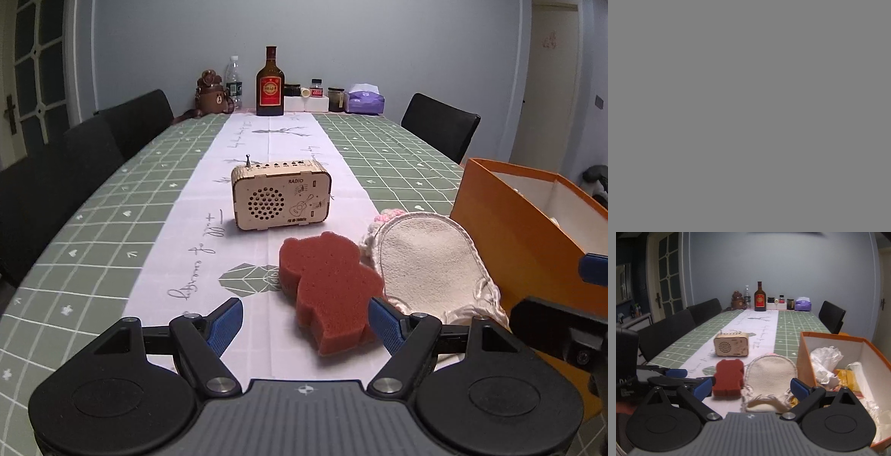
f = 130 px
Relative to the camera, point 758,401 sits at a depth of 0.246 m.
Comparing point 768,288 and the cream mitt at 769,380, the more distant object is point 768,288.
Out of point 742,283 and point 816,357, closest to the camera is point 816,357.
